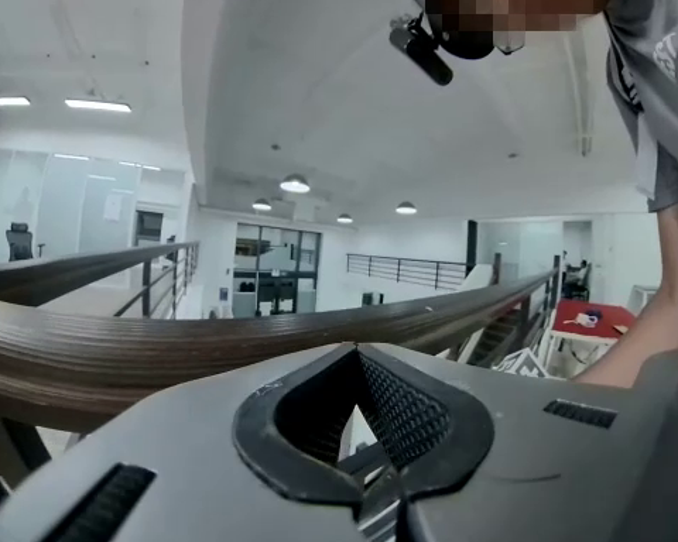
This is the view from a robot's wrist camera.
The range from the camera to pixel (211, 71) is 97.4 cm.
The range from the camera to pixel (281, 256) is 883.5 cm.
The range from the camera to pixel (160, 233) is 608.3 cm.
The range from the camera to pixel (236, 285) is 795.5 cm.
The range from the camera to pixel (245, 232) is 787.9 cm.
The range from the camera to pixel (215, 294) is 727.0 cm.
